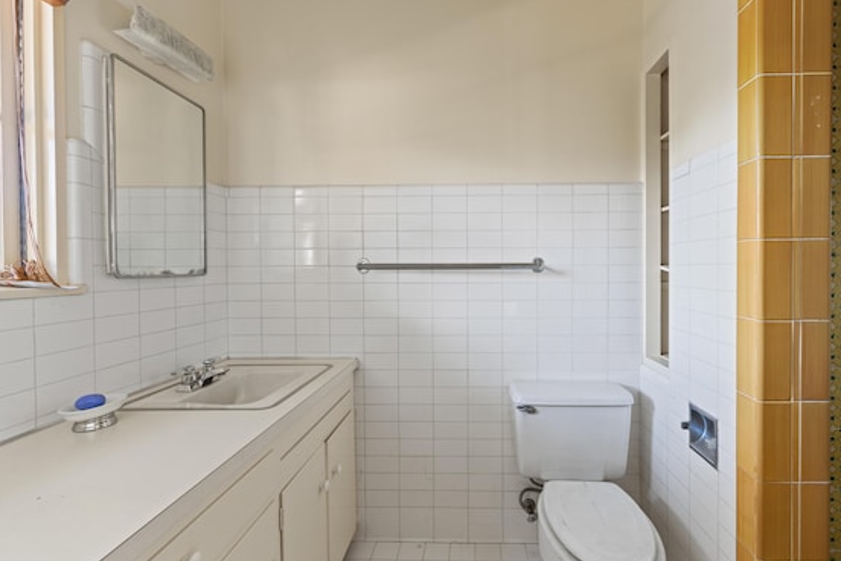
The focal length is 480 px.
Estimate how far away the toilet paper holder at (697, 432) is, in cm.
150.3
